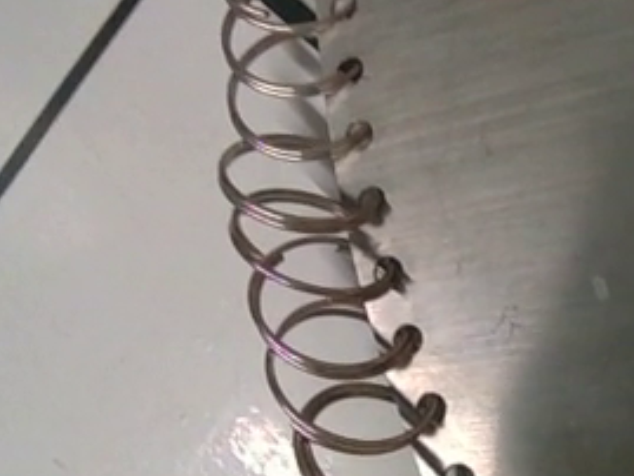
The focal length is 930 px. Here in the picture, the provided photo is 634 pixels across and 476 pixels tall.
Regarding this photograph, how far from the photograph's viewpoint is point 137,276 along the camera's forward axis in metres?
0.151

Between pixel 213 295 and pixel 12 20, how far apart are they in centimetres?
6.9

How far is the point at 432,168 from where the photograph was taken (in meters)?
0.128

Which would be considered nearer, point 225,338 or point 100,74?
point 225,338

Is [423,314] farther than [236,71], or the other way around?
[236,71]

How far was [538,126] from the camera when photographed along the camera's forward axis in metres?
0.122

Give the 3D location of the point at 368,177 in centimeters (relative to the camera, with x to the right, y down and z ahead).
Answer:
(0.8, -0.8, 13.3)

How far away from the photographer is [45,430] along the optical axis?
0.509 feet

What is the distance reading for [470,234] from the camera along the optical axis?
124 mm

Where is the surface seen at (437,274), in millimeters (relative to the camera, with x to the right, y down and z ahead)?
(16, 5, 125)

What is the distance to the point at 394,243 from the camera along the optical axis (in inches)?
5.08

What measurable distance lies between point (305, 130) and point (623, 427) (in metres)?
0.063

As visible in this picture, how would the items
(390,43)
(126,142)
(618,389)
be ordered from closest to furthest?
(618,389) → (390,43) → (126,142)

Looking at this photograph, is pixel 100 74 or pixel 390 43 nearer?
pixel 390 43

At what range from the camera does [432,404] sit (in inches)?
4.75

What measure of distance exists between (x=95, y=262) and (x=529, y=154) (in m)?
0.074

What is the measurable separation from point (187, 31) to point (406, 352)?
6.6cm

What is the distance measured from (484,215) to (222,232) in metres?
0.042

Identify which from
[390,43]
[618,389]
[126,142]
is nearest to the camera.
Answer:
[618,389]

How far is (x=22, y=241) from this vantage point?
0.165 meters

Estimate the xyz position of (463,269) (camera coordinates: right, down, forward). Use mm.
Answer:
(20, 4, 124)

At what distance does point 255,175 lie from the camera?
143 mm

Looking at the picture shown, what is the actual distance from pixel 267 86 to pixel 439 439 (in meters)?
0.060
